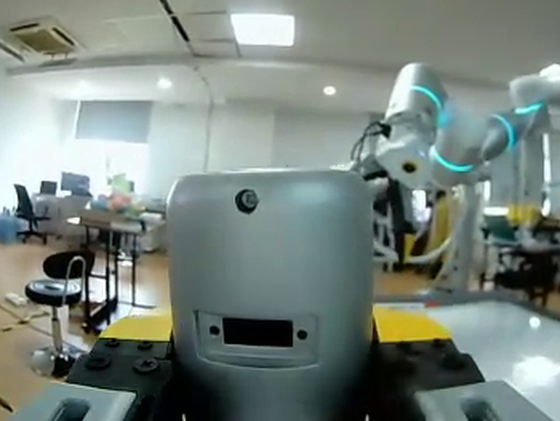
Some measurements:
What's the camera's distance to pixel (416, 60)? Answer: About 3.35 m
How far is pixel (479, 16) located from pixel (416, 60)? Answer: About 1.12 m
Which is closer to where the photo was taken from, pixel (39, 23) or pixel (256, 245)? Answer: Pixel (256, 245)
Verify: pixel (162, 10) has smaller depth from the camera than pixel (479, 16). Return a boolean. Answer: False
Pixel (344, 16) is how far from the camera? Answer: About 2.67 m
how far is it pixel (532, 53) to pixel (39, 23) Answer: About 5.40 m
